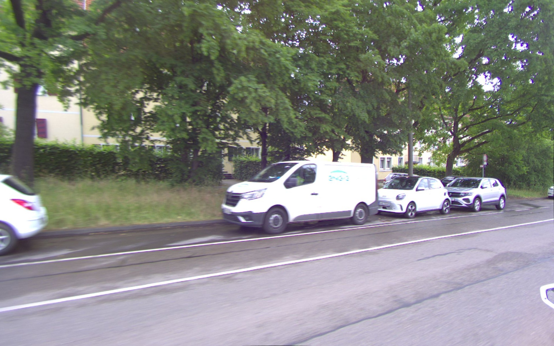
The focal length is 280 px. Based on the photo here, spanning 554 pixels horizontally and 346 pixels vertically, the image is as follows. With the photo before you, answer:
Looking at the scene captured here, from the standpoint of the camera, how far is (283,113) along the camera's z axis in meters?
9.56

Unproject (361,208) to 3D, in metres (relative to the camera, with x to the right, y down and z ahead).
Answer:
(2.63, 1.04, 9.10)

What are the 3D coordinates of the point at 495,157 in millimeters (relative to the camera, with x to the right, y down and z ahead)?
(21258, -1626, 27910)

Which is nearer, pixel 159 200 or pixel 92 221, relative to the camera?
pixel 92 221

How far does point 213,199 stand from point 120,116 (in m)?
4.14

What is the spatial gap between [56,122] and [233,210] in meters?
19.6

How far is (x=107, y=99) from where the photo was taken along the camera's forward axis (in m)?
8.28

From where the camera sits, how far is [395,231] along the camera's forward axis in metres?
7.71

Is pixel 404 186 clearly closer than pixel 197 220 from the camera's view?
No

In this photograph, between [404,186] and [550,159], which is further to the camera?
[550,159]

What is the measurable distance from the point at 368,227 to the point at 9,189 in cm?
833

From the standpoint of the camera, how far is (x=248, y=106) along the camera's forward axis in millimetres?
8483

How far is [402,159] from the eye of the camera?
3934 cm

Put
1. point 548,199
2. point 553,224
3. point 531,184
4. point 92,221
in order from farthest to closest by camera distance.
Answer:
point 531,184, point 548,199, point 553,224, point 92,221

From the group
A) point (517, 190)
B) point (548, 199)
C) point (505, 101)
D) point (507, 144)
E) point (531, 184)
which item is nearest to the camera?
point (548, 199)

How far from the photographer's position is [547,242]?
262 inches

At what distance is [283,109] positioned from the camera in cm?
945

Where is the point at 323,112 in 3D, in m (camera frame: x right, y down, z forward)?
(1.81, -2.47, 11.73)

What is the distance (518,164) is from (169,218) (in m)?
30.0

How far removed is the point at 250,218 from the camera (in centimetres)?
711

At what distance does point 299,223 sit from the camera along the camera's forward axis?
28.5 feet

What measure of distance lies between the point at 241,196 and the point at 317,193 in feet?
7.30

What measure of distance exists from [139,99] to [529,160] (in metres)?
32.4
